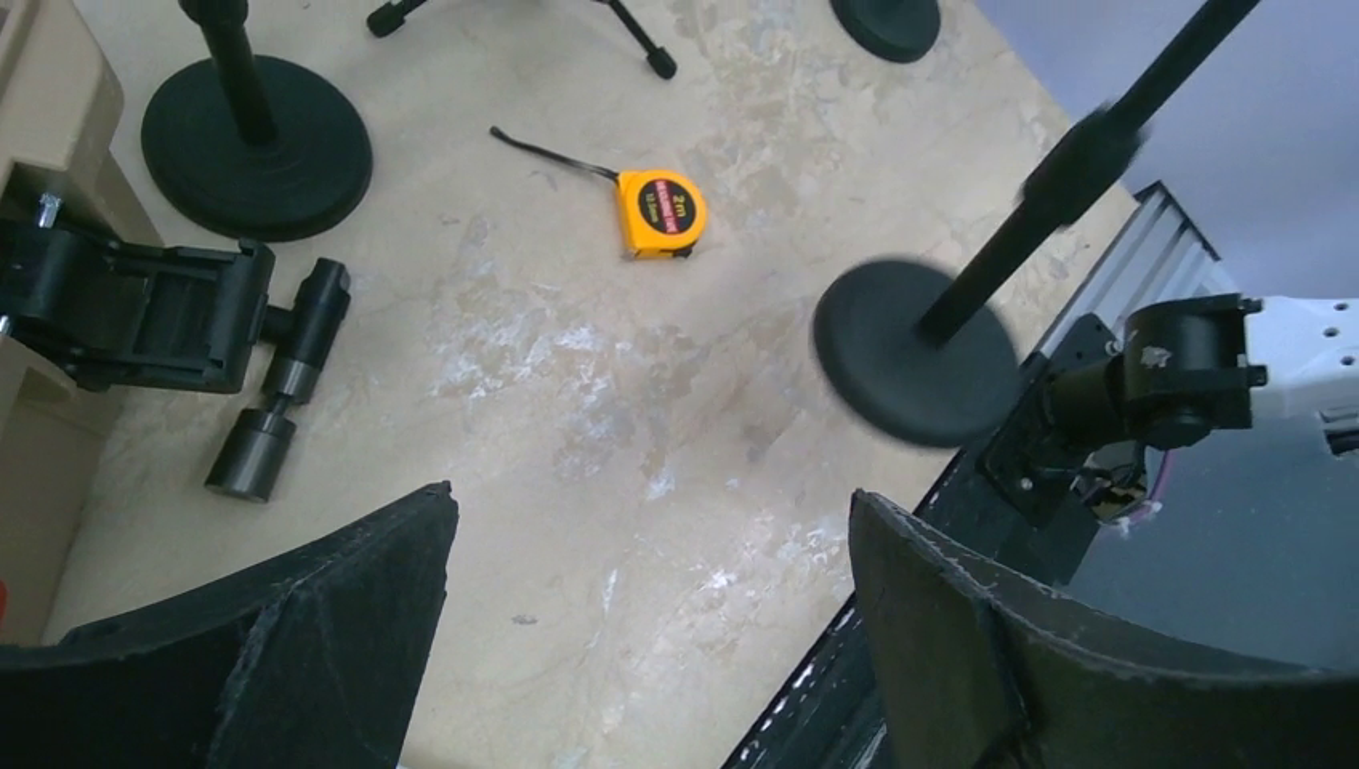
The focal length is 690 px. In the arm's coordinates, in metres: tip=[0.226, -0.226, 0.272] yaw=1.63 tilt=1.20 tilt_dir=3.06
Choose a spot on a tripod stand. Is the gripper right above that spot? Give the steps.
Tripod stand: pixel (657, 60)
Spot straight below the gripper: (515, 578)
Gap right in the image ≈ 0.065 m
Gap up in the image ≈ 0.355 m
Image right, in the arm's axes = (cos(yaw), sin(yaw)) = (cos(1.63), sin(1.63)) = (-0.059, 0.998)
Image up, in the arm's axes = (-sin(yaw), cos(yaw)) = (-0.998, -0.059)
Move = gap right * image right + gap up * image up = 0.065 * (-0.059, 0.998) + 0.355 * (-0.998, -0.059) = (-0.358, 0.044) m
Goal = tip + move = (0.226, -0.226) + (-0.358, 0.044) = (-0.132, -0.182) m
Distance to move = sqrt((-0.358)^2 + 0.044^2) = 0.361 m
Lined up (within 0.02 m)? 0.361 >= 0.02, so no
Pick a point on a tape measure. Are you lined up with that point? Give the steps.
Tape measure: pixel (662, 207)
Spot straight below the gripper: (515, 578)
Gap right in the image ≈ 0.071 m
Gap up in the image ≈ 0.232 m
Image right, in the arm's axes = (cos(yaw), sin(yaw)) = (cos(1.63), sin(1.63)) = (-0.059, 0.998)
Image up, in the arm's axes = (-sin(yaw), cos(yaw)) = (-0.998, -0.059)
Move = gap right * image right + gap up * image up = 0.071 * (-0.059, 0.998) + 0.232 * (-0.998, -0.059) = (-0.236, 0.057) m
Goal = tip + move = (0.226, -0.226) + (-0.236, 0.057) = (-0.010, -0.169) m
Distance to move = sqrt((-0.236)^2 + 0.057^2) = 0.243 m
Lined up (within 0.02 m)? 0.243 >= 0.02, so no
